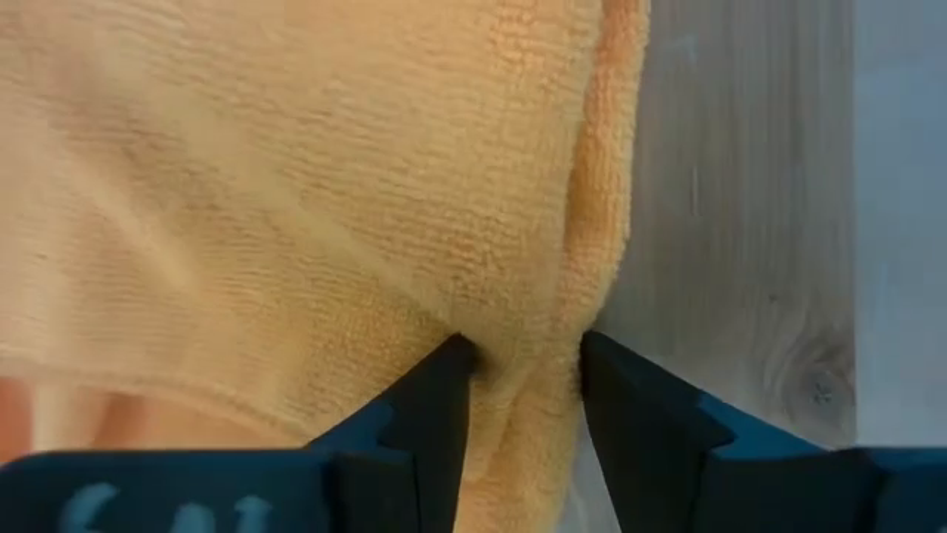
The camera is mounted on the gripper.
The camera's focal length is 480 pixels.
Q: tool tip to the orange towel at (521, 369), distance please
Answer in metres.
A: 0.003m
